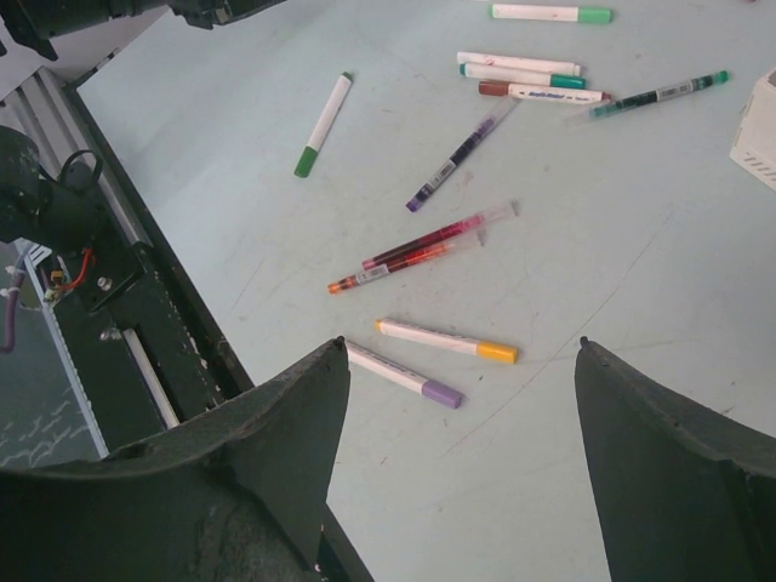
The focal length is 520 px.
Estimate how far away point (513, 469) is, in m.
0.386
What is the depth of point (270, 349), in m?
0.472
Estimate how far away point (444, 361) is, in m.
0.426
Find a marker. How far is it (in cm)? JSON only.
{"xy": [335, 102], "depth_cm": 53.9}
